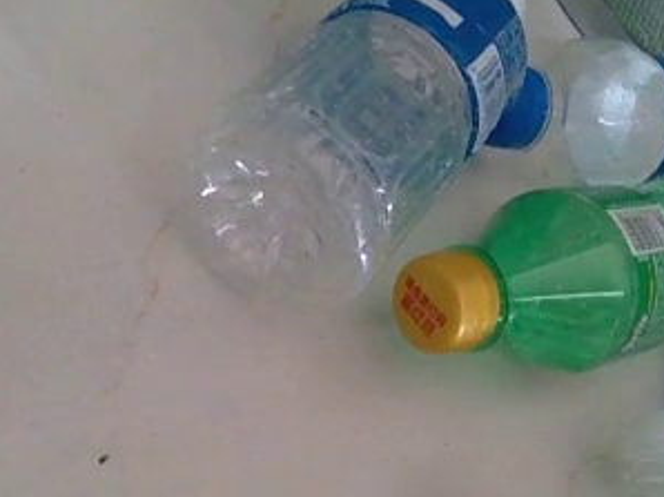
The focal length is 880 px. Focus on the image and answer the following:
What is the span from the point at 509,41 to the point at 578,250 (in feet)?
0.227

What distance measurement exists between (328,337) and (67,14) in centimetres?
12.5

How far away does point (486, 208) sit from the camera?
1.099 ft

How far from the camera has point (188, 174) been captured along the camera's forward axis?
260 mm

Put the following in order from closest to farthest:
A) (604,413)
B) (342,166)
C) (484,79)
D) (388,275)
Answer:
(342,166) → (484,79) → (388,275) → (604,413)

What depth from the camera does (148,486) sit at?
0.218 meters

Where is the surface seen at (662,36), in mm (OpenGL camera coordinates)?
(153, 97, -412)

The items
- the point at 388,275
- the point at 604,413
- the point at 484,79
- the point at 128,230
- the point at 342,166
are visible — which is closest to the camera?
the point at 342,166

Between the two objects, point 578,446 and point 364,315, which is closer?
point 364,315

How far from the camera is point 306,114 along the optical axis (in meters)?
0.220

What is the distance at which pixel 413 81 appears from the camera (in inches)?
9.62

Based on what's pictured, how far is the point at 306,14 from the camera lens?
0.324m

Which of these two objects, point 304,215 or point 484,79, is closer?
point 304,215

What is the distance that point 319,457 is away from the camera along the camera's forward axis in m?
0.249

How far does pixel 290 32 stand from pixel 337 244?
120 millimetres

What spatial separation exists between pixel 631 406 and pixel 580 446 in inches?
1.50

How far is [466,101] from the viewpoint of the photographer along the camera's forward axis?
0.261m

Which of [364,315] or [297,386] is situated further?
[364,315]

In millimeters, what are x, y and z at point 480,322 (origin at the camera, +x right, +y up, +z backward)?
(42, -21, -249)

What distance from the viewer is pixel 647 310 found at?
27.5cm

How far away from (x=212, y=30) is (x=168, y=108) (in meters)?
0.039

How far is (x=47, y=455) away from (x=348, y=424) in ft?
0.297

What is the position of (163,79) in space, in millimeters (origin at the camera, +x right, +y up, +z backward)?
(-52, 52, -275)
